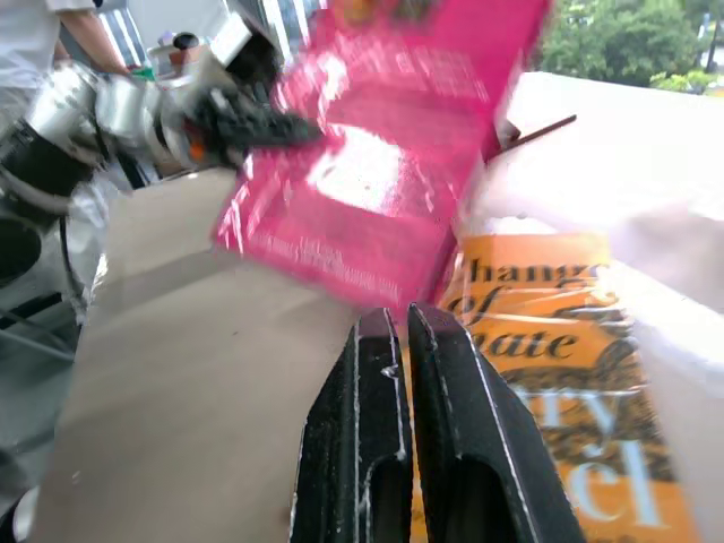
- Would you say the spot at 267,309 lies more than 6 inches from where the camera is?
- yes
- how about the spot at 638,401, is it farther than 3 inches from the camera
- yes
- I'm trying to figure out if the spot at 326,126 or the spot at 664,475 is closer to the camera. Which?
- the spot at 664,475
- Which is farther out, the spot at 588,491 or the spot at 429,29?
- the spot at 429,29
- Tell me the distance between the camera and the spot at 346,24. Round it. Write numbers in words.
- twelve inches
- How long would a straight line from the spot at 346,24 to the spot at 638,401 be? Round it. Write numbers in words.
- eleven inches
